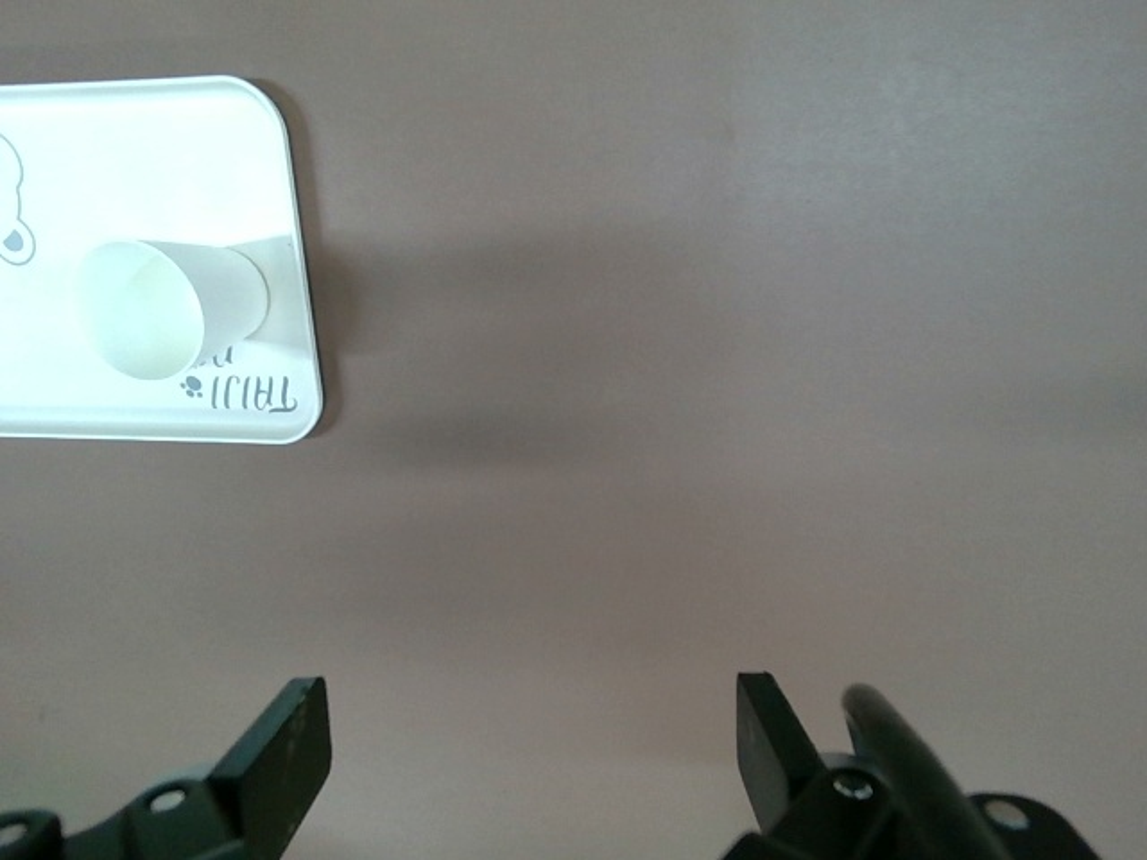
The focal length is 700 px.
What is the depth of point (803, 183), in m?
0.375
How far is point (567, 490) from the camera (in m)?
0.449
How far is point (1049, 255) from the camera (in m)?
0.370
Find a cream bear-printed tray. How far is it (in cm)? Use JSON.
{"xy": [181, 160], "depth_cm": 41.2}
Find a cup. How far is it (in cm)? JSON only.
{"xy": [162, 305], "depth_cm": 41.8}
